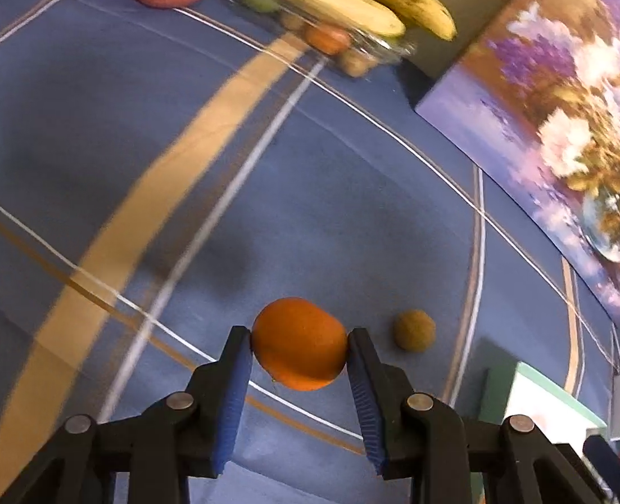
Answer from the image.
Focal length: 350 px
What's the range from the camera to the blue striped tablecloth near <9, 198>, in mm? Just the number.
128
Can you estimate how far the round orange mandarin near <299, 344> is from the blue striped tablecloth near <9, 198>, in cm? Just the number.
16.6
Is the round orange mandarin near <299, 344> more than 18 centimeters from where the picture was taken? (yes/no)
no
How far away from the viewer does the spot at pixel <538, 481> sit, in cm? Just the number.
5.0
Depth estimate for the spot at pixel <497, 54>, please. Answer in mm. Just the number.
247
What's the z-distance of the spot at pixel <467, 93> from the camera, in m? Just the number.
0.285
